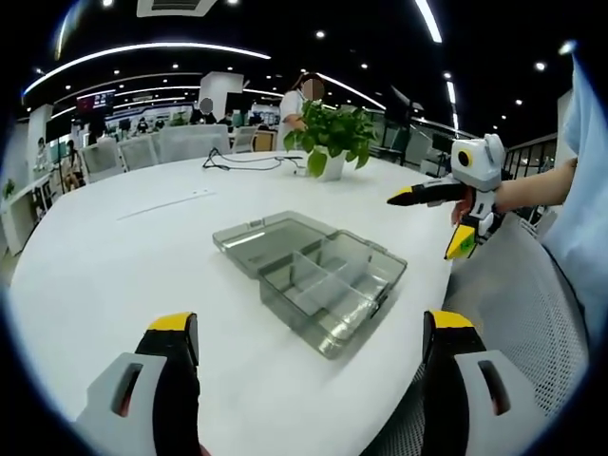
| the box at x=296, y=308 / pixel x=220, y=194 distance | 43.8 cm. |
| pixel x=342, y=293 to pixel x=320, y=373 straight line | 10.1 cm. |
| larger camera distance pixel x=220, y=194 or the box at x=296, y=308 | Pixel x=220, y=194. |
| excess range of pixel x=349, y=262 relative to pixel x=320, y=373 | 15.8 cm. |
